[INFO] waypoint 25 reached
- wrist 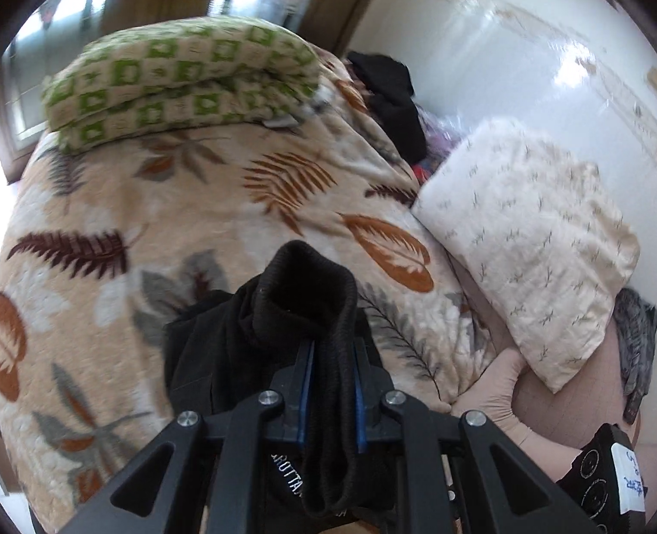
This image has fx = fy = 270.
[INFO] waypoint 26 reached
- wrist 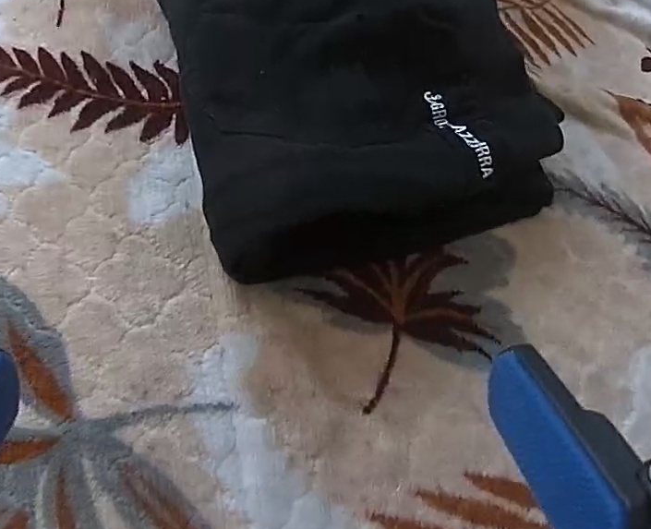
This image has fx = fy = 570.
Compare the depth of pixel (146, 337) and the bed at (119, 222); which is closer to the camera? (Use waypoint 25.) pixel (146, 337)
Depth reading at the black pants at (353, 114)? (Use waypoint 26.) 25.8 cm
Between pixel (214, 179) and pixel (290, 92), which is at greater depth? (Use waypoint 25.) pixel (290, 92)
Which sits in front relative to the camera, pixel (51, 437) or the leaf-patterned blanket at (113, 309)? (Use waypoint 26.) pixel (51, 437)
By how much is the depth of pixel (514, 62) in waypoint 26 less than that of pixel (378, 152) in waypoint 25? 16.0 cm
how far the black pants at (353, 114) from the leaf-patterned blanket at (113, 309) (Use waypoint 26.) 14.0 cm
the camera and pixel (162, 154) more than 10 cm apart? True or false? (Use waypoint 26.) true
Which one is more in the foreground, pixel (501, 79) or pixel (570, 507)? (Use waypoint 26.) pixel (570, 507)
